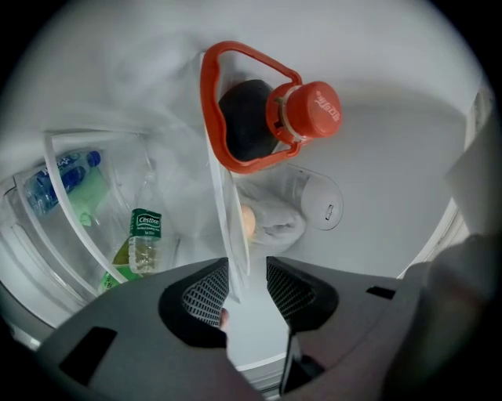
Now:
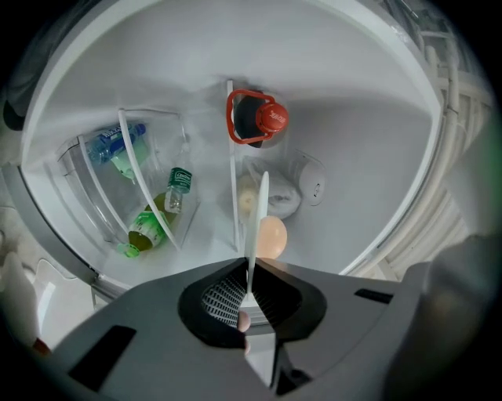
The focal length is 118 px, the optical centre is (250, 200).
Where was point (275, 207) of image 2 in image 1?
[276, 237]
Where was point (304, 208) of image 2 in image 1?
[310, 234]
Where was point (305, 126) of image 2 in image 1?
hidden
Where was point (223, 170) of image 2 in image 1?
[202, 199]
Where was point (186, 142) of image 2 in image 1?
[151, 169]
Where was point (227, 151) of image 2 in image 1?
[207, 174]
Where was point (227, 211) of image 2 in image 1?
[214, 248]
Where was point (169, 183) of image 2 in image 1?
[131, 233]
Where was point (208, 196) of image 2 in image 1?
[188, 232]
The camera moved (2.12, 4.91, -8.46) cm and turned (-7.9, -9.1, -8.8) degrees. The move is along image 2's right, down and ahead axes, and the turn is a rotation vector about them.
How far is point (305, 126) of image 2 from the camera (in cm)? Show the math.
Match in image 1: hidden, so can't triangulate
Depth by eye ≈ 29.7 cm
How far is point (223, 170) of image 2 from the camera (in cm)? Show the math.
Match in image 1: (202, 199)
Lens distortion: small
Corrected for the turn = (202, 199) rotated by (7.9, 9.1, 8.8) degrees = (224, 177)
Parallax in y = 177 - 170 = 7 px, too small to triangulate
Depth by eye ≈ 47.8 cm
